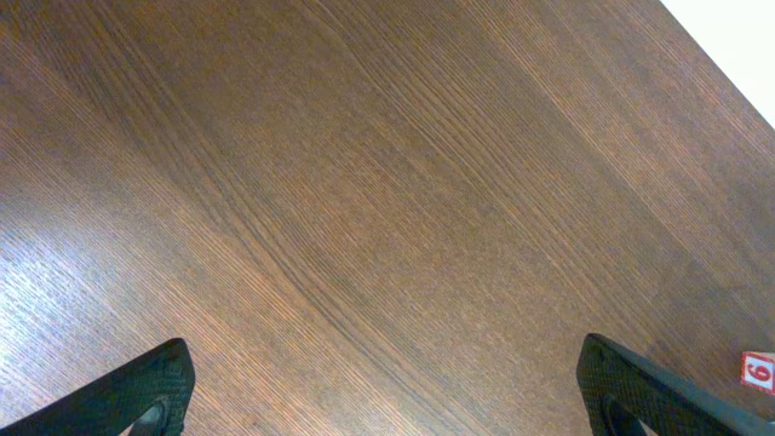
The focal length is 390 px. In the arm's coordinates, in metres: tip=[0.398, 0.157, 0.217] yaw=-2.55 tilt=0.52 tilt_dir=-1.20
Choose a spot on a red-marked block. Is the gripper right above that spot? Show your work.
Red-marked block: at (757, 369)
Going straight down, the gripper lands at: (352, 274)
Gap right in the image ≈ 0.359 m
Gap up in the image ≈ -0.084 m
Image right, in the arm's axes = (cos(yaw), sin(yaw)) = (cos(-2.55), sin(-2.55)) = (-0.830, -0.558)
Image up, in the arm's axes = (-sin(yaw), cos(yaw)) = (0.558, -0.830)
Move = gap right * image right + gap up * image up = 0.359 * (-0.830, -0.558) + (-0.084) * (0.558, -0.830) = (-0.345, -0.131) m
Goal = tip + move = (0.398, 0.157) + (-0.345, -0.131) = (0.053, 0.026) m
Distance to move = sqrt((-0.345)^2 + (-0.131)^2) = 0.369 m
Lined up (within 0.02 m)? 0.369 >= 0.02, so no
